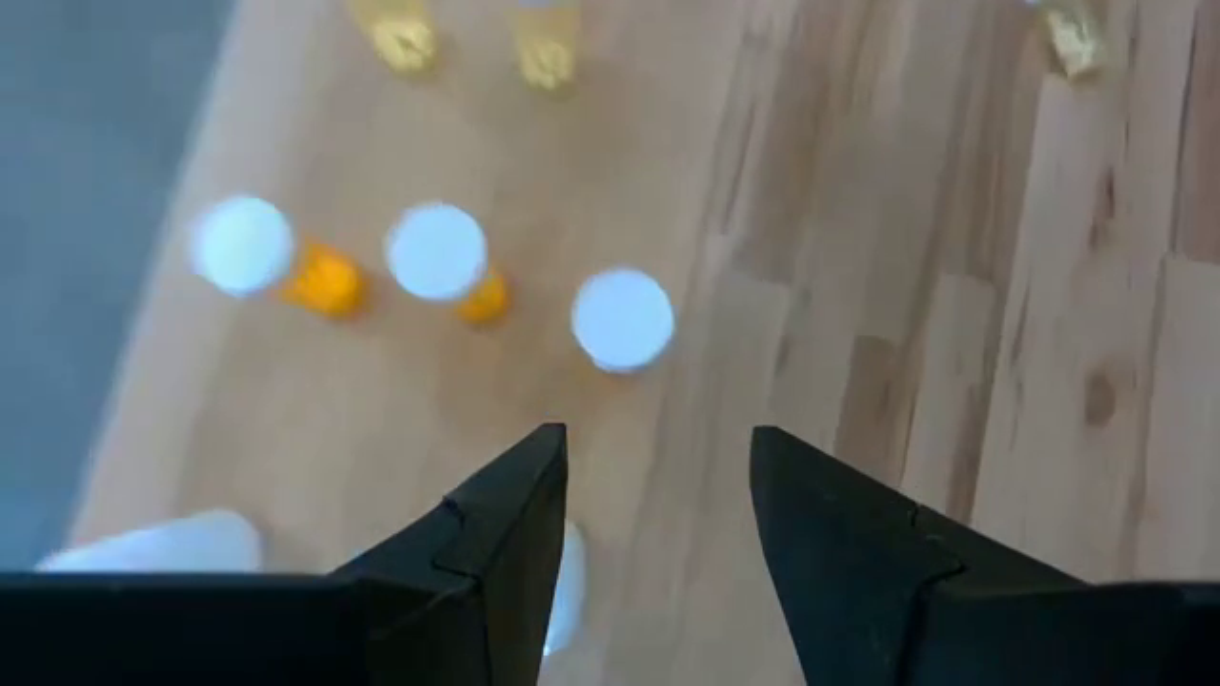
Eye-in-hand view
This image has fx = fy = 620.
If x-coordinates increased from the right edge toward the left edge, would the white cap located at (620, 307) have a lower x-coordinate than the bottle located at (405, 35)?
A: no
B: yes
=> B
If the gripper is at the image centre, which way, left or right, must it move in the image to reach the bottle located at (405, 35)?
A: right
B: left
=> B
